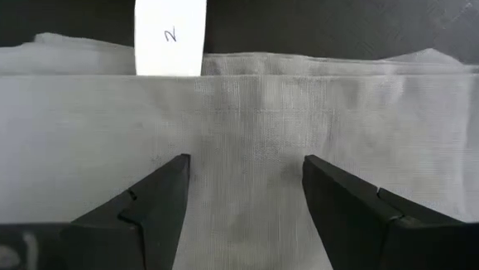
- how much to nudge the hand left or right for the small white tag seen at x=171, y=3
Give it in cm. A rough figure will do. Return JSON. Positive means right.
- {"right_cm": -3}
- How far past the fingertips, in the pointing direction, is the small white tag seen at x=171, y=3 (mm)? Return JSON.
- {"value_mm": 13}
